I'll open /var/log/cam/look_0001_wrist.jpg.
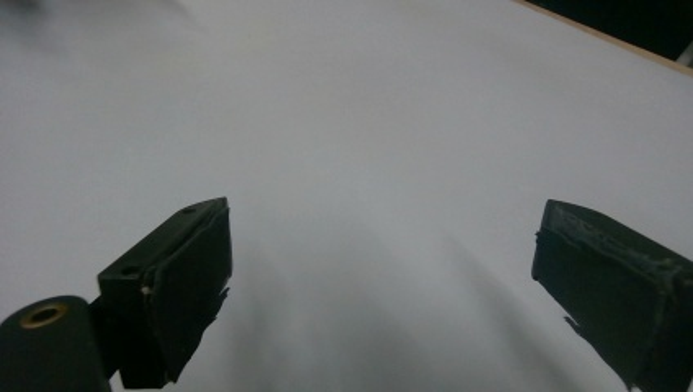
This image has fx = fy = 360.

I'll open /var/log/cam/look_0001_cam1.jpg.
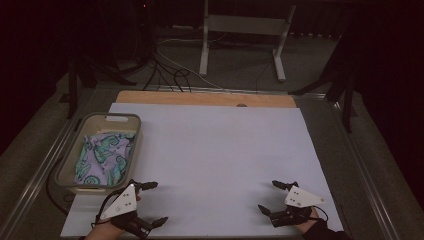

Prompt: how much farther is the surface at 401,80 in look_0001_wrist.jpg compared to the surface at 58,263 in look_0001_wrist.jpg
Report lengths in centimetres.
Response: 12.6 cm

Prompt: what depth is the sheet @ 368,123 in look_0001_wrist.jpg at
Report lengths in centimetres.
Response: 21.6 cm

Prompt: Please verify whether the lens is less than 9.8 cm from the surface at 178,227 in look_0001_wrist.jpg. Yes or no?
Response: yes

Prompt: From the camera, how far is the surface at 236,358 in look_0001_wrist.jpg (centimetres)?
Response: 11.5 cm

